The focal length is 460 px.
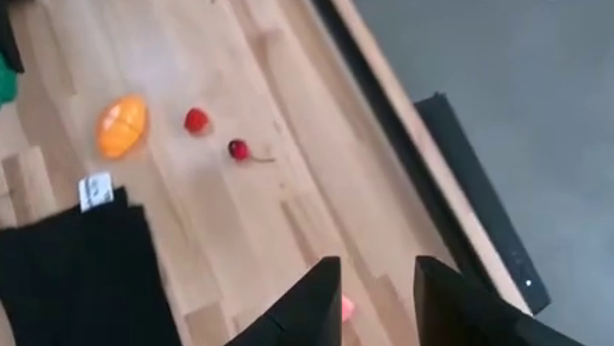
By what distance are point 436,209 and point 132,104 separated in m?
0.353

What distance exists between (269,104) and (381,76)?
13.3 cm

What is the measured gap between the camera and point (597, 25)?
153.7cm

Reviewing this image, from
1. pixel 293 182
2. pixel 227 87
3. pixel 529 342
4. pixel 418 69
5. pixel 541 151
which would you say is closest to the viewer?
pixel 529 342

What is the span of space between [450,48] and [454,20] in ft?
0.384

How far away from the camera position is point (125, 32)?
587 millimetres

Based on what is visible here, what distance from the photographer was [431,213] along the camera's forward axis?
1.556ft

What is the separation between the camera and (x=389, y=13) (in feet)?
5.255

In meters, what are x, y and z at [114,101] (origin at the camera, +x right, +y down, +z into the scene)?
(-0.211, -0.078, 0.521)

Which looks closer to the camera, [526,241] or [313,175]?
[313,175]

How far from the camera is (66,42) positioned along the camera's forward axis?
23.12 inches

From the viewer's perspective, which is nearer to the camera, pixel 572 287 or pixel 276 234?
pixel 276 234

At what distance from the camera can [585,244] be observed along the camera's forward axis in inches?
50.27

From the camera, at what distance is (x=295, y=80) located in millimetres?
547

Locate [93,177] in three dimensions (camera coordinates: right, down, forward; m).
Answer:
(-0.234, 0.005, 0.518)

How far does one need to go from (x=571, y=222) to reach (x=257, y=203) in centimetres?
117.5

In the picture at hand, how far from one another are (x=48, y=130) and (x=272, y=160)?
0.862 ft

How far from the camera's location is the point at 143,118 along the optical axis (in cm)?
53.2

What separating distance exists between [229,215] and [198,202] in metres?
0.037

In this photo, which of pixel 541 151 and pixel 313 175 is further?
pixel 541 151

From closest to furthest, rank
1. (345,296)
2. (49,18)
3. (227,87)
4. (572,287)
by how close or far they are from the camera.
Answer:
(345,296) → (227,87) → (49,18) → (572,287)

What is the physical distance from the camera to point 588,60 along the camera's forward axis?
58.79 inches

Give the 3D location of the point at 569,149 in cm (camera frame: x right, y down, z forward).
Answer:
(83.2, -7.6, 138.7)
